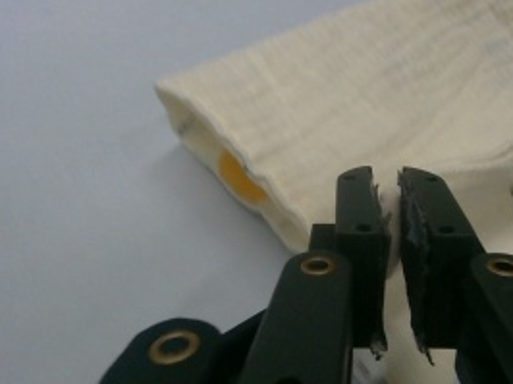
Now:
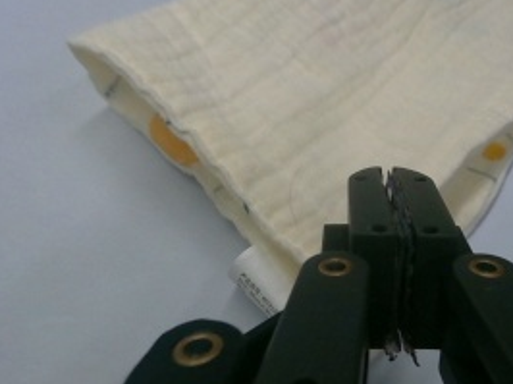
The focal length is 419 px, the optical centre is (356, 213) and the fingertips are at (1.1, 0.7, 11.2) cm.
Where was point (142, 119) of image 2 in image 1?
[211, 157]
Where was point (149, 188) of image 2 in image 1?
[214, 222]
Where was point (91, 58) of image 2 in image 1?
[175, 99]
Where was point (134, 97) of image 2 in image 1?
[206, 136]
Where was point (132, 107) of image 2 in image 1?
[203, 145]
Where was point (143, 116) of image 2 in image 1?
[213, 154]
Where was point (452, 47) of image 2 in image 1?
[503, 102]
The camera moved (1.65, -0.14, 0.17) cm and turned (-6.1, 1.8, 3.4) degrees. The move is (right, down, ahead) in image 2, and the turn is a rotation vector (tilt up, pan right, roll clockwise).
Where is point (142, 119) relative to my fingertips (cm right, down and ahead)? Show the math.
Match in image 1: (211, 157)
Lens distortion: small
With the camera's turn undone = (211, 157) rotated by (6.1, -1.8, -3.4) degrees = (189, 119)
Shift in x = 189 - 142 = 47 px
Pixels from centre = 189 - 356 = -167 px
Depth = (focal length * move right - pixels from centre * move ahead) / shift = (419 * 1.65 - (-167) * 0.17) / 47 = (691.35 - (-28.39)) / 47 = 719.74 / 47 = 15.3 cm
Right of the camera = (x - centre x) * depth / focal length = (142 - 356) * 15.3 / 419 = -7.8 cm
Down from the camera = (y - centre y) * depth / focal length = (119 - 213) * 15.3 / 419 = -3.4 cm
From the fingertips = (right, down, depth) - fingertips = (-7.8, -3.4, 15.3) - (1.1, 0.7, 11.2) = (-8.9, -4.1, 4.1) cm
Between the fingers? no
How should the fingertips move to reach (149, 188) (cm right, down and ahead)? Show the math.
Match in image 1: (214, 222)
Lens distortion: small
With the camera's turn undone = (214, 222) rotated by (6.1, -1.8, -3.4) degrees = (198, 186)
Shift in x = 198 - 149 = 49 px
Pixels from centre = 198 - 356 = -158 px
Depth = (focal length * move right - pixels from centre * move ahead) / shift = (419 * 1.65 - (-158) * 0.17) / 49 = (691.35 - (-26.86)) / 49 = 718.21 / 49 = 14.7 cm
Right of the camera = (x - centre x) * depth / focal length = (149 - 356) * 14.7 / 419 = -7.3 cm
Down from the camera = (y - centre y) * depth / focal length = (188 - 213) * 14.7 / 419 = -0.9 cm
From the fingertips = (right, down, depth) - fingertips = (-7.3, -0.9, 14.7) - (1.1, 0.7, 11.2) = (-8.4, -1.6, 3.5) cm
Between the fingers? no
